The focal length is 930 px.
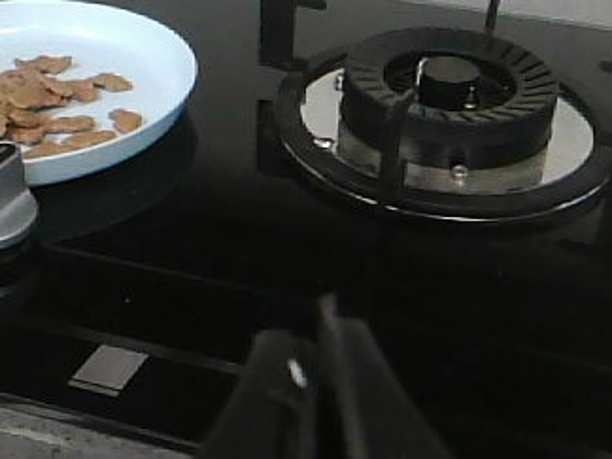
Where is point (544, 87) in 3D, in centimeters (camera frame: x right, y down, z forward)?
(12.0, -7.1, 46.6)

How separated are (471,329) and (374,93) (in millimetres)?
138

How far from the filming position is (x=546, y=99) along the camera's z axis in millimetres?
454

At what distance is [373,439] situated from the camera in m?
0.087

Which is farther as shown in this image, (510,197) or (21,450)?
(510,197)

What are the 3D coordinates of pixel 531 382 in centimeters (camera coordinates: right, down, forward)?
(8.1, 5.5, 34.4)

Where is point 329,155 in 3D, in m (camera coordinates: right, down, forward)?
(0.011, -0.035, 0.442)

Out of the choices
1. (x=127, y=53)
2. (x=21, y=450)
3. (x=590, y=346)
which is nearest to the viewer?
(x=21, y=450)

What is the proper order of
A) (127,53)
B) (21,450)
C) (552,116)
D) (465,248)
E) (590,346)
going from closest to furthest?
(21,450) < (590,346) < (465,248) < (552,116) < (127,53)

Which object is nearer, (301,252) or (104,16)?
(301,252)

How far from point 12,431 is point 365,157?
207mm

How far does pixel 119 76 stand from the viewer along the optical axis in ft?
1.663

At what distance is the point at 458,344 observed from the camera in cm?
35.7

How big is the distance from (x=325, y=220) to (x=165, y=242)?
0.072 metres

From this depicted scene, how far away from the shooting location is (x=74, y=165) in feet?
1.348

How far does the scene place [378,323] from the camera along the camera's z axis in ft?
1.194

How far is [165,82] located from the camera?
1.620 feet

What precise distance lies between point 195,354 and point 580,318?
0.151 metres

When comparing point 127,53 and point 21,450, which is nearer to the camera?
point 21,450

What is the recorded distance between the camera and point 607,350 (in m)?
0.360

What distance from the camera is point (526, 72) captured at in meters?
0.485

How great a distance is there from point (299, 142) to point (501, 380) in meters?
0.163

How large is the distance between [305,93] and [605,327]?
0.672ft
